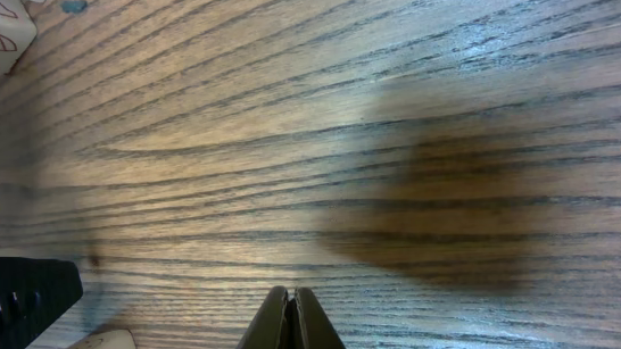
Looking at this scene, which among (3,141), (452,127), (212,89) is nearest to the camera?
(452,127)

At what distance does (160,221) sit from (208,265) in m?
0.03

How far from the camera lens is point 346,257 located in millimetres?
113

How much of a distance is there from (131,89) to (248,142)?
51mm

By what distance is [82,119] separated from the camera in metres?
0.14

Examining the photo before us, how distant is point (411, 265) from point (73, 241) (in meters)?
0.14

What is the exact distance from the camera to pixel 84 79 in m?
0.14

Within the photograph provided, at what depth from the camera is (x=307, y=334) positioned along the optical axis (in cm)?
6.8

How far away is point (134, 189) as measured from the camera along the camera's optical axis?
136mm

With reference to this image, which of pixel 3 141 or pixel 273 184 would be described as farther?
pixel 3 141

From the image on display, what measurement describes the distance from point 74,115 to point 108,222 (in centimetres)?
4.5

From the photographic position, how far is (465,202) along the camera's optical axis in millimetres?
101

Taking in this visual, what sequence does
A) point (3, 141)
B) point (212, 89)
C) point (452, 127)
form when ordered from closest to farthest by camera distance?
point (452, 127) → point (212, 89) → point (3, 141)

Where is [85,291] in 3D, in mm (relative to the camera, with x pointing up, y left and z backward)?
(-51, 97, -153)

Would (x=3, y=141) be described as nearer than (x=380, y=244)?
No

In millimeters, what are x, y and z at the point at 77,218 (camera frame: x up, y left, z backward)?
(-19, 98, -148)

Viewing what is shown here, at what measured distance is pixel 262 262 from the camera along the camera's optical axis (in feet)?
0.40

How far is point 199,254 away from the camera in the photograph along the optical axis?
0.428 ft

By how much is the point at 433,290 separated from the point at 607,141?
0.183ft

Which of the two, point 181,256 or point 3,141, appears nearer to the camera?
point 181,256

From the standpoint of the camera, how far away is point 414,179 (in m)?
0.10

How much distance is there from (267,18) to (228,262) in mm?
81

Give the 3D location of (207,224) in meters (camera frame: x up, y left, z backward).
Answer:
(-0.018, 0.036, -0.128)
